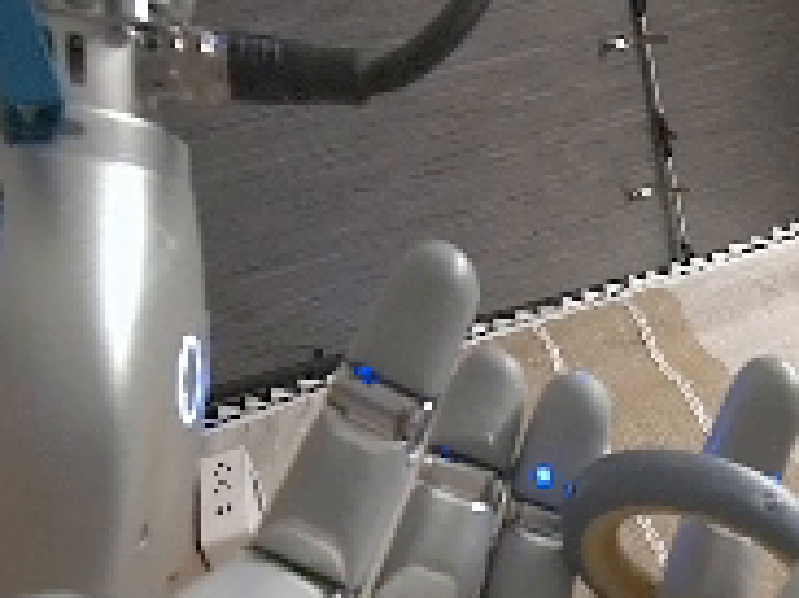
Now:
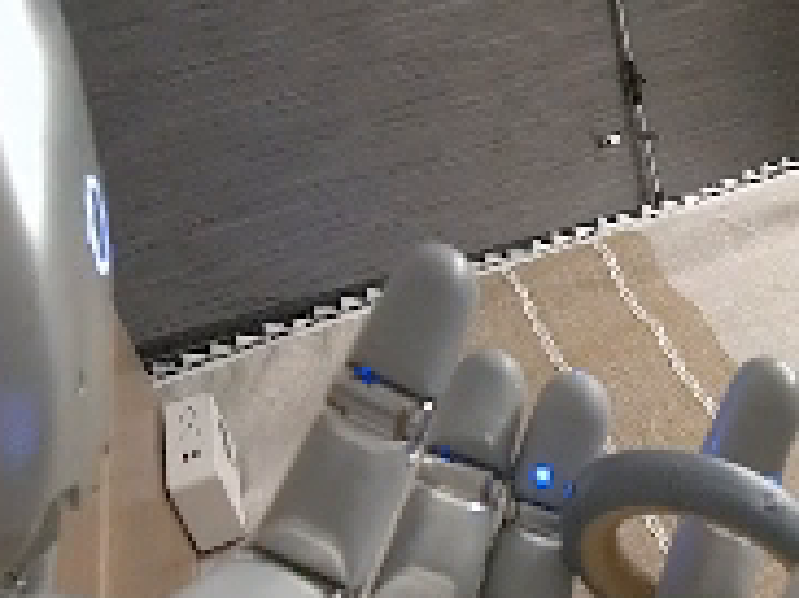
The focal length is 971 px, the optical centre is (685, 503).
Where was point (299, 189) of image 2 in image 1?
[334, 240]
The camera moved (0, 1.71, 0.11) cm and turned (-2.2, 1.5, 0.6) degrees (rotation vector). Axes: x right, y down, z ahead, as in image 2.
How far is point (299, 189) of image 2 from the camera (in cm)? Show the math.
Same point in image 1: (334, 240)
Lens distortion: small, but non-square pixels can throw off triangulation
Estimated depth ~ 198.5 cm
